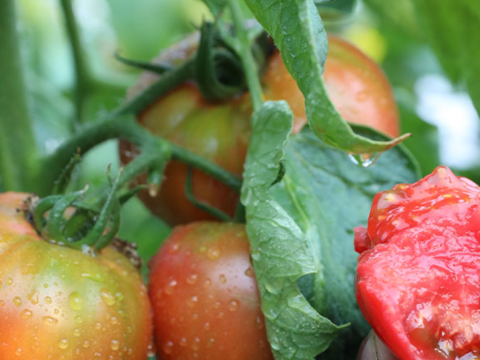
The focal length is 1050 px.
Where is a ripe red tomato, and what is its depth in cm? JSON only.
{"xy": [235, 123], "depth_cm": 31.1}
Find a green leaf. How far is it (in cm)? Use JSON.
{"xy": [297, 263], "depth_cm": 25.5}
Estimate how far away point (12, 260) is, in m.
0.265
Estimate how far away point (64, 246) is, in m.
0.277
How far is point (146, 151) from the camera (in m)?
0.300
